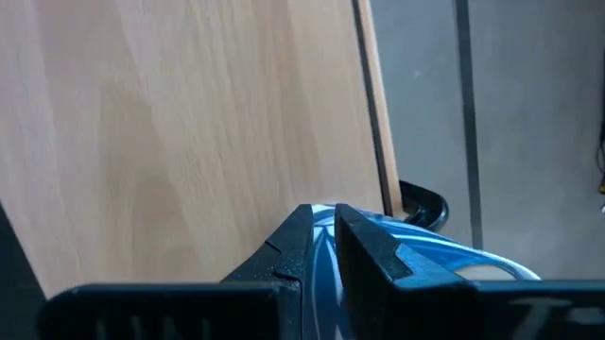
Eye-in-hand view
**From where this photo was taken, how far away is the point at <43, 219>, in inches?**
Approximately 5.7 in.

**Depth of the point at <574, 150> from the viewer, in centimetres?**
The depth is 173.3 cm.

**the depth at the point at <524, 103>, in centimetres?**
It's roughly 152.4 cm from the lens.

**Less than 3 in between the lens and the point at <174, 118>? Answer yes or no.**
No.

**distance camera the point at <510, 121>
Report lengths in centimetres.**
About 150.3 cm from the camera.

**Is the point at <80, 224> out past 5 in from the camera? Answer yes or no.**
Yes.

